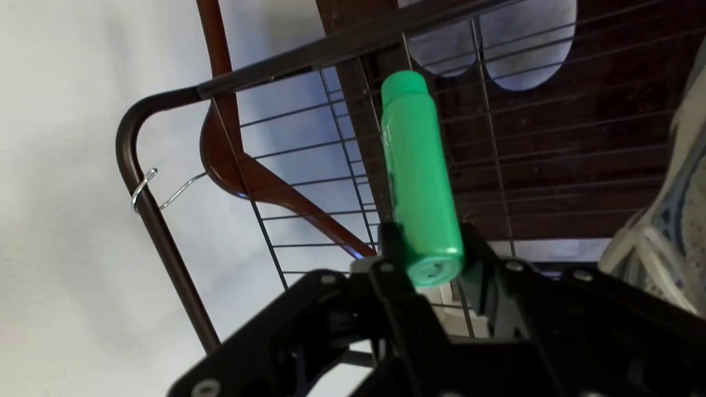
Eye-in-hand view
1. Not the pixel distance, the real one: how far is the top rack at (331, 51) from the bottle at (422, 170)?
I'd say 16.0 centimetres.
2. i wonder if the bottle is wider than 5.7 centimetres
No.
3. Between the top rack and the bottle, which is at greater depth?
The farther one is the top rack.
